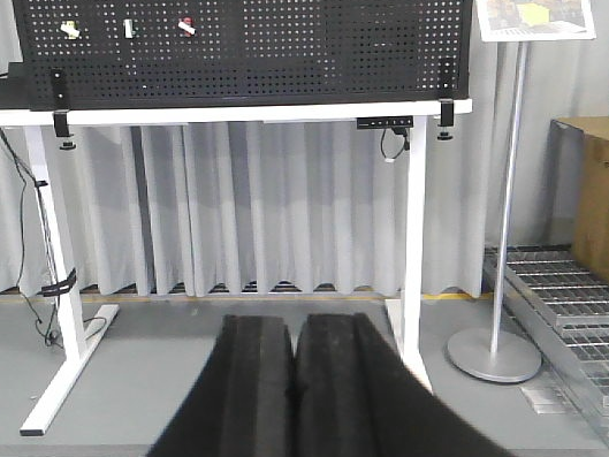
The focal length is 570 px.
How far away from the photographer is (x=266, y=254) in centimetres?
214.9

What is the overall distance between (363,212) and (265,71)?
96.1 centimetres

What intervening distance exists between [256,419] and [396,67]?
1.262 metres

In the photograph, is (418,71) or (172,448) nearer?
(172,448)

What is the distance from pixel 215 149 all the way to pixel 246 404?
1.976 m

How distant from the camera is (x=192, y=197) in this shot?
205.4 centimetres

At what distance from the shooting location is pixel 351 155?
80.12 inches

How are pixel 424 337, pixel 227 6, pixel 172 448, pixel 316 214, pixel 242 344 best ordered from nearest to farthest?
pixel 172 448
pixel 242 344
pixel 227 6
pixel 424 337
pixel 316 214

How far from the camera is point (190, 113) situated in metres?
1.267

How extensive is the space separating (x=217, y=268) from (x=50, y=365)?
0.670 meters

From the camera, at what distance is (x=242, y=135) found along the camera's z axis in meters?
2.013

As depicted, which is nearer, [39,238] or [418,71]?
[418,71]

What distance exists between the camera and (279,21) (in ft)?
4.000

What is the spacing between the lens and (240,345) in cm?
10.0

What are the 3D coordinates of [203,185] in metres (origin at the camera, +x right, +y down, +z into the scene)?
(-0.370, -0.156, 2.067)

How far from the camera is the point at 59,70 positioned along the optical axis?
124.8cm

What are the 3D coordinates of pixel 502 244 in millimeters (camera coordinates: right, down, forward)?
(579, 46, 1684)

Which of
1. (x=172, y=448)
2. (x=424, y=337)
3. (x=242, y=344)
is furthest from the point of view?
(x=424, y=337)

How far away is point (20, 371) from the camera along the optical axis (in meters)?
1.784

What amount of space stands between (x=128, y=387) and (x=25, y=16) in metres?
1.055

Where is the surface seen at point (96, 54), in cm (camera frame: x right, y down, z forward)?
(-45.9, -38.4, 123.6)

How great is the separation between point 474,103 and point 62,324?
1.514 meters

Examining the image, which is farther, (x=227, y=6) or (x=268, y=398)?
(x=227, y=6)
